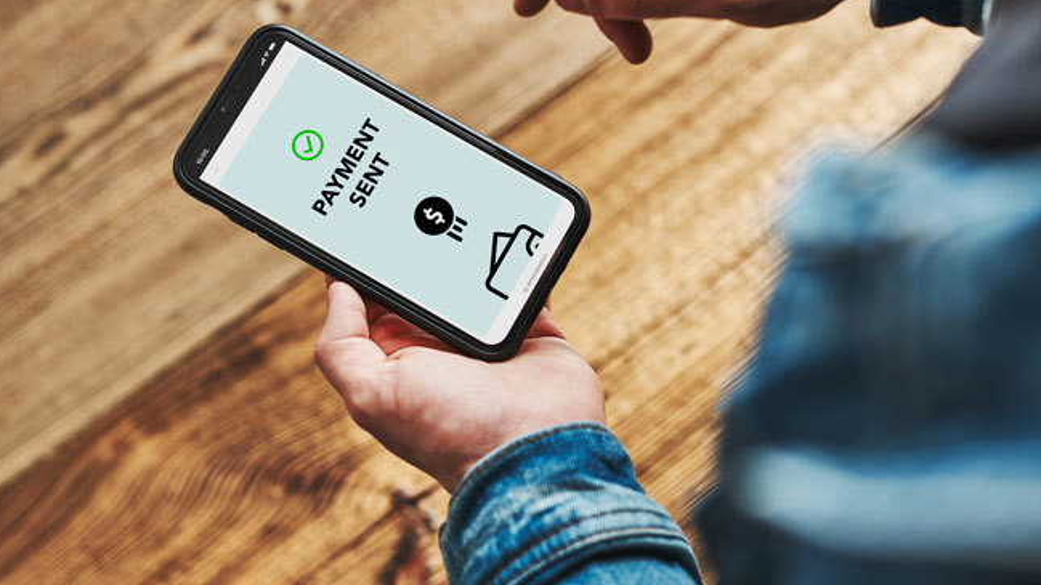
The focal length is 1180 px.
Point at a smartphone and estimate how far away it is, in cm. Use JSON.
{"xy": [382, 193], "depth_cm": 45.4}
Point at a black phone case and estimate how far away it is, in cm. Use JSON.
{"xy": [350, 271], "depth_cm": 45.0}
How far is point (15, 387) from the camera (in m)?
0.538
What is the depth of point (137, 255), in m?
0.543
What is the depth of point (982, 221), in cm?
25.1
